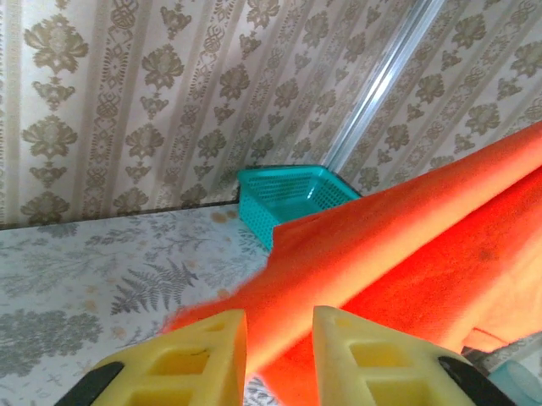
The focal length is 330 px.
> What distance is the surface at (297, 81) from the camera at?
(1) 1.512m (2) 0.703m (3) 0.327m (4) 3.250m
(2) 0.703m
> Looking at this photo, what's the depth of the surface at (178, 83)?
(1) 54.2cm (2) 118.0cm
(1) 54.2cm
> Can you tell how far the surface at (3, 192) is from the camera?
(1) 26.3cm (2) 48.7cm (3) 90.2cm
(2) 48.7cm
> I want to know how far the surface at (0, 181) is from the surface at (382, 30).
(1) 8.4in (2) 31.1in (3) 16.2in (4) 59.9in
(2) 31.1in
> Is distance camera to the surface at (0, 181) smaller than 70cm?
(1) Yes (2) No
(1) Yes
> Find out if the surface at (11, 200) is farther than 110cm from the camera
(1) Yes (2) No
(2) No
